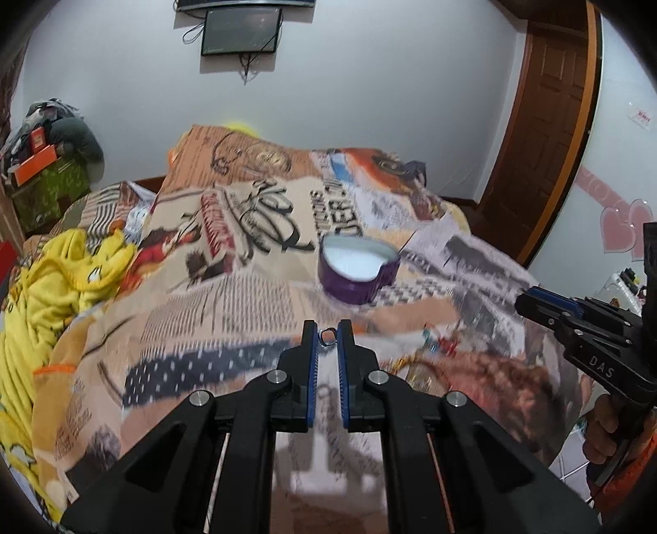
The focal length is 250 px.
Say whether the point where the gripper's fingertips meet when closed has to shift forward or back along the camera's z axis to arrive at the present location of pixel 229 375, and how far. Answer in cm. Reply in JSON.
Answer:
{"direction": "forward", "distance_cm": 3.2}

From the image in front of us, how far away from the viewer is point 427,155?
5.493 ft

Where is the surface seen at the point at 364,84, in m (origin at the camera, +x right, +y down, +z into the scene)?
(0.213, -1.087, 1.222)

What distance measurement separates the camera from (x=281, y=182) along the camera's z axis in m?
0.508

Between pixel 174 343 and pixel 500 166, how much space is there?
240.7 cm

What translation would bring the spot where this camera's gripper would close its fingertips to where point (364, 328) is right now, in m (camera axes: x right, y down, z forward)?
(0.033, 0.024, 0.097)

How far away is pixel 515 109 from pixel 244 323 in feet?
7.879

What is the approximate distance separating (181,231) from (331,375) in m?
0.359

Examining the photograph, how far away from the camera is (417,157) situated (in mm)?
1670

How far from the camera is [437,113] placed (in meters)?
1.442

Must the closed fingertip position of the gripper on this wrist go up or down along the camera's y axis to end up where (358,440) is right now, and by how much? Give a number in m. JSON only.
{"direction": "down", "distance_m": 0.089}

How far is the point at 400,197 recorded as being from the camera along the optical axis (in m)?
0.543

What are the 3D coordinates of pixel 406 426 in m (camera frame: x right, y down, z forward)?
(0.021, 0.043, 0.055)

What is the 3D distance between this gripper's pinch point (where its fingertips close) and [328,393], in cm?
6.9

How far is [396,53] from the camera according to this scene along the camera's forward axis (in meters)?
1.098

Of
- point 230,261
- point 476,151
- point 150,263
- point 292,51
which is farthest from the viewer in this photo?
point 476,151

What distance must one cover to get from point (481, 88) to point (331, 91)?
1.225 meters

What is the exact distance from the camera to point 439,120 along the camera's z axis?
148.6 centimetres

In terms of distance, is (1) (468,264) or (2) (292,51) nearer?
(1) (468,264)

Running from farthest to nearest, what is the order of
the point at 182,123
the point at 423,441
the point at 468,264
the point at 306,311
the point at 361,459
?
the point at 182,123
the point at 468,264
the point at 306,311
the point at 361,459
the point at 423,441

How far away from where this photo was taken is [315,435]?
0.147 metres

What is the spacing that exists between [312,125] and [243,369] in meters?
1.486

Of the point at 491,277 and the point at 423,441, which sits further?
the point at 491,277

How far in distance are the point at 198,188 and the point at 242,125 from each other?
983 millimetres

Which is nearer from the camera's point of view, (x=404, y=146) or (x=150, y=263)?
(x=150, y=263)

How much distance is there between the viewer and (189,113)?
1059 mm

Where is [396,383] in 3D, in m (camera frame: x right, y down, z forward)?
(0.022, 0.039, 0.073)
